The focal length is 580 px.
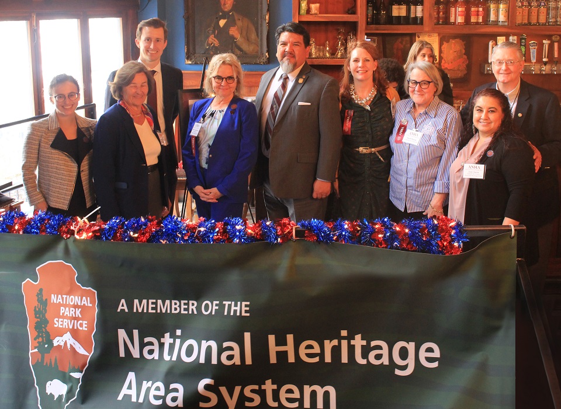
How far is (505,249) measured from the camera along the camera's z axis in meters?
1.58

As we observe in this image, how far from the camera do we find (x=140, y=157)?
3.07 m

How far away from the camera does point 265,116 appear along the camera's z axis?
341cm

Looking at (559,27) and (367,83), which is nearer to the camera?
(367,83)

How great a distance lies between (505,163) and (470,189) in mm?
202

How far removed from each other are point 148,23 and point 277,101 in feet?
3.74

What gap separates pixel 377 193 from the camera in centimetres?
323

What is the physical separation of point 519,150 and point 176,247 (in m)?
1.80

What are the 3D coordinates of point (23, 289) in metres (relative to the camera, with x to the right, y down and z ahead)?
(-0.76, 0.25, 1.71)

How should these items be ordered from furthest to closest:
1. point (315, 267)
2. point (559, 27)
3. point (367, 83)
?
1. point (559, 27)
2. point (367, 83)
3. point (315, 267)

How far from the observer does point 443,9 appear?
5.75 m

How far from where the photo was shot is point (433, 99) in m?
3.08

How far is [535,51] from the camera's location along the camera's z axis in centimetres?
588

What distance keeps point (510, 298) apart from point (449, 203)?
1.38 meters

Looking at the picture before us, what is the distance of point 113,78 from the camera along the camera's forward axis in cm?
336

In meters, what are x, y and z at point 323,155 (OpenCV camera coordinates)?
(0.24, -0.27, 3.22)

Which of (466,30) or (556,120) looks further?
(466,30)

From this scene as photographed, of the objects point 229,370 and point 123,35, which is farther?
point 123,35

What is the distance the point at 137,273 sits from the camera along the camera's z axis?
1.67 meters

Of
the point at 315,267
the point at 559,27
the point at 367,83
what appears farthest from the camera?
the point at 559,27

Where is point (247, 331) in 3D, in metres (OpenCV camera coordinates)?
(-0.09, 0.36, 1.64)

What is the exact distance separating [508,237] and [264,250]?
672 mm

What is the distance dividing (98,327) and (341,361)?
0.71m
